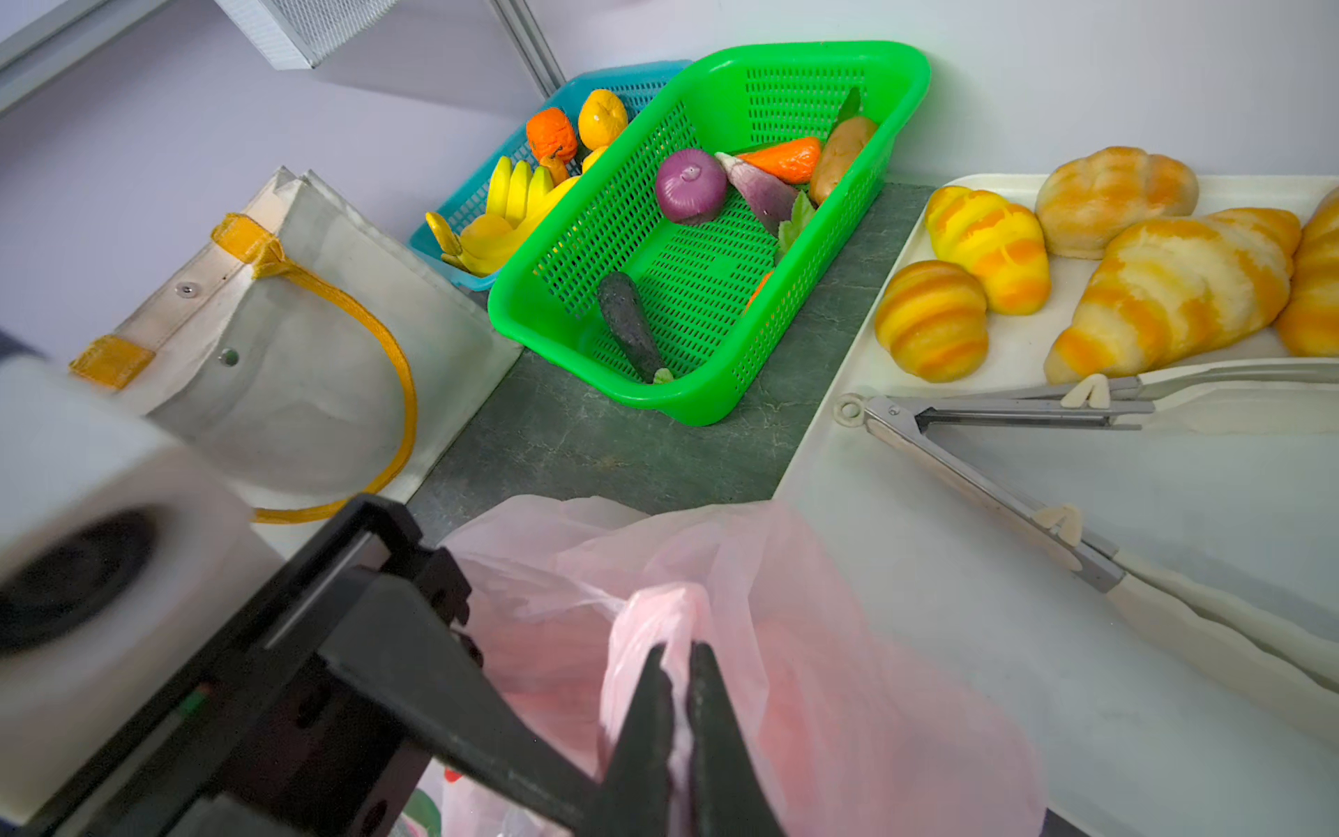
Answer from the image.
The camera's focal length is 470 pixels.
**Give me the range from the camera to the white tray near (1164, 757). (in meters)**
0.20 meters

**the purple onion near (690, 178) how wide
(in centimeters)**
7 centimeters

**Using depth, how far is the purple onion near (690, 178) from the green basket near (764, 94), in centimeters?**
12 centimeters

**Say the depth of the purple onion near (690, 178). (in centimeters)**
47 centimeters

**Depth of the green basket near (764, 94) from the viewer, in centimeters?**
49 centimeters

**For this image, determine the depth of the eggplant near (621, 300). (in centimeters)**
44 centimeters

